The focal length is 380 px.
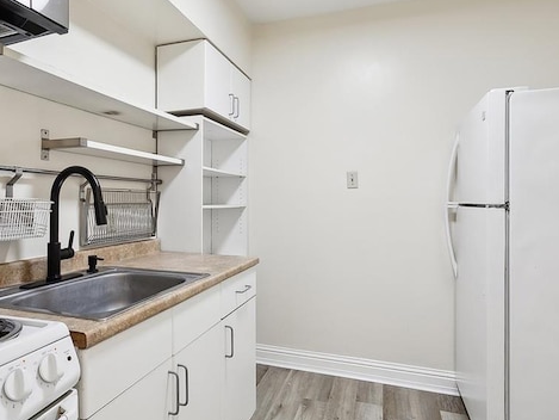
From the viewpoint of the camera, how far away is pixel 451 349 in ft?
8.21

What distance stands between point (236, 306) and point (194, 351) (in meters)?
0.41

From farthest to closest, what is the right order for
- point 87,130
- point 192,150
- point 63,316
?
point 192,150 → point 87,130 → point 63,316

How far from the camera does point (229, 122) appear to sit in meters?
2.48

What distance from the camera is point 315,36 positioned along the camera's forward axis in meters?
2.70

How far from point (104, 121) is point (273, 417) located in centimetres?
179

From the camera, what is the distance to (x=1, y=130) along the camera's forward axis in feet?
4.13

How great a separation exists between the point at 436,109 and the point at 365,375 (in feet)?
5.87

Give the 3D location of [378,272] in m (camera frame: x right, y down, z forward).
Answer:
(0.65, 0.41, 2.62)

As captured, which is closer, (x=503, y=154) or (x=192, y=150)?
(x=503, y=154)

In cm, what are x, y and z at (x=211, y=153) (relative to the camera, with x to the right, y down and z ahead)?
(-52, -43, 283)

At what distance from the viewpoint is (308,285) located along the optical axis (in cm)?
275

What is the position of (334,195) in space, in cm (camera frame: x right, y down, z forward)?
(37, -10, 269)

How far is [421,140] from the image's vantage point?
253cm

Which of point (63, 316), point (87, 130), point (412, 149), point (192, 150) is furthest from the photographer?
point (412, 149)

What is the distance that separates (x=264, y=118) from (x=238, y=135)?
29cm

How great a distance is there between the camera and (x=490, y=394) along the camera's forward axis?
1.76 m

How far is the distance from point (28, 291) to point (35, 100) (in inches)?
28.3

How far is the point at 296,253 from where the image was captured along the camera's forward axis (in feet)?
9.10

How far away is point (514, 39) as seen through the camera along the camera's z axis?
238 cm

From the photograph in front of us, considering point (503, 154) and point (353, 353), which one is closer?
point (503, 154)

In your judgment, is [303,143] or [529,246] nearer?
[529,246]

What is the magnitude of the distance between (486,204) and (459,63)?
3.73 ft
